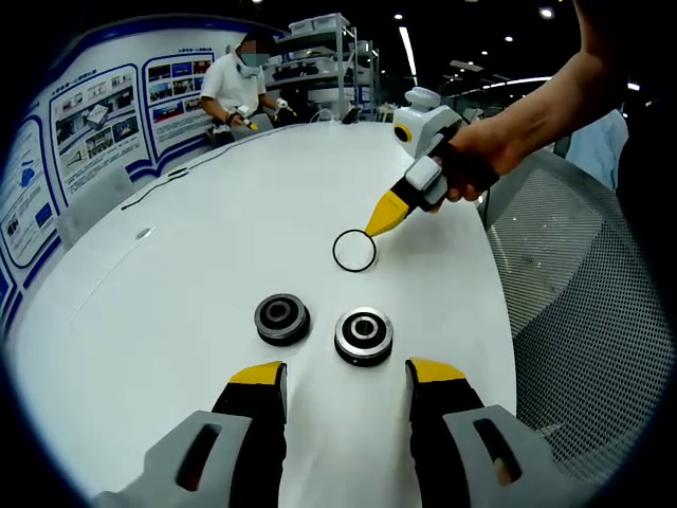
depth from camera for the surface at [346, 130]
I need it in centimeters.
Somewhere near 99.2 cm.
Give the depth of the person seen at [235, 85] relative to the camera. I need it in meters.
Estimated at 1.024 m.
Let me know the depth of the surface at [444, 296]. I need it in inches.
It's about 7.6 in away.
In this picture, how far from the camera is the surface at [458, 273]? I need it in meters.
The camera is 0.215 m from the surface at [458, 273].
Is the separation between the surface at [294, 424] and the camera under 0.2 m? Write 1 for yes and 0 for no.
1
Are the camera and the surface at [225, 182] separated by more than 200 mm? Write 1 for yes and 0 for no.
1
